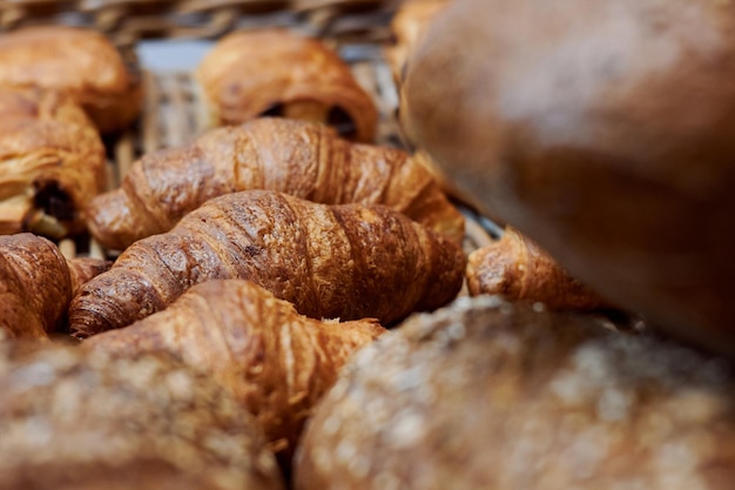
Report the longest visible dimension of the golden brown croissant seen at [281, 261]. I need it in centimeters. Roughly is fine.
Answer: Approximately 14 cm.
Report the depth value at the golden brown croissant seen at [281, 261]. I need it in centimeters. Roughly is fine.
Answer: Approximately 46 cm.
